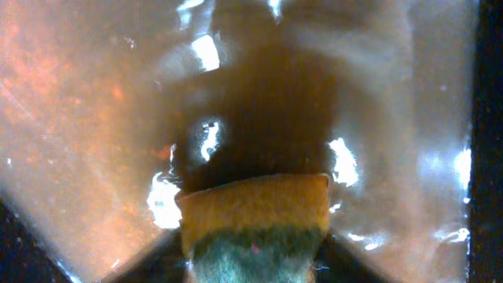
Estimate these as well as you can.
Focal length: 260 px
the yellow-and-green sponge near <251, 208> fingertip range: 1.9 cm
